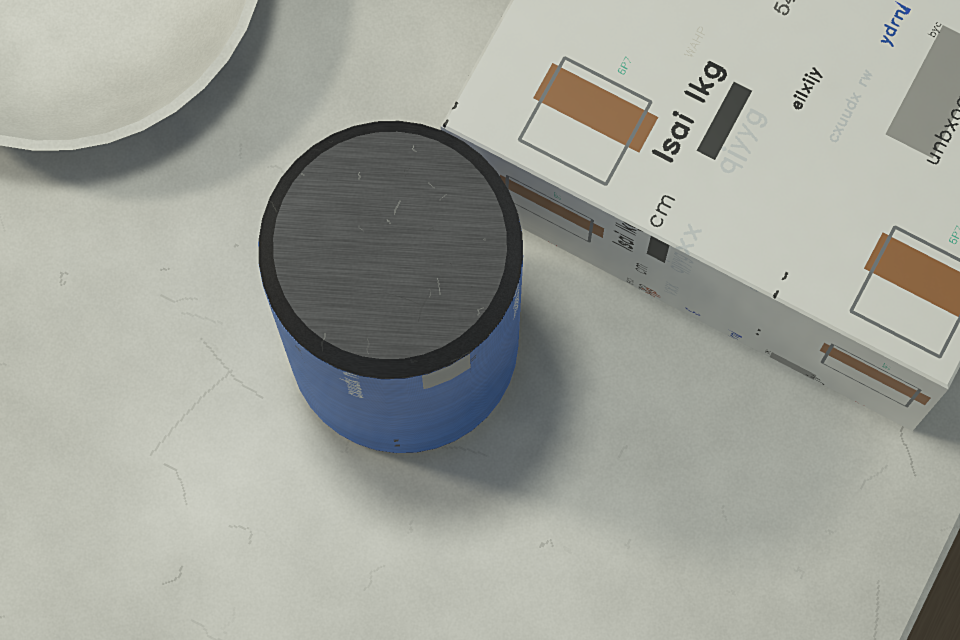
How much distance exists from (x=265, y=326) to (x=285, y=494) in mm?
50

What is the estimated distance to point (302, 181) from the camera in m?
0.713

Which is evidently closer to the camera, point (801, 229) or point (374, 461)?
point (801, 229)

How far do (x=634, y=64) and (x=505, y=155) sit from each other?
43 mm

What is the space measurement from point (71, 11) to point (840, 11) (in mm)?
228

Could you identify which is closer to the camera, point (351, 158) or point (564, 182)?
point (351, 158)

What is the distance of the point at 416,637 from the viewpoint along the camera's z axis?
0.811 meters

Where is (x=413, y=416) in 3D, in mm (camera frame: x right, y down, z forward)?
(-18, 26, 760)

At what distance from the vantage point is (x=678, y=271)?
2.586ft

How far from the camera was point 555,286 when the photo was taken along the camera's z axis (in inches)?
32.76

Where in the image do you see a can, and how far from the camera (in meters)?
(395,283), 0.707 meters

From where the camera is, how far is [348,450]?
82.2cm

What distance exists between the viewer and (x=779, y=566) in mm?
815

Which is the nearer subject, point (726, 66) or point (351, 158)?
point (351, 158)

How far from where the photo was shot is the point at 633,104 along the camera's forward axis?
77.4 centimetres

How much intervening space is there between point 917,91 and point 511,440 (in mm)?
153

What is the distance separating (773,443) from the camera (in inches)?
32.38

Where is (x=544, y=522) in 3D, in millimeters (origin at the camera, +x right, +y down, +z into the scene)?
(18, 58, 818)
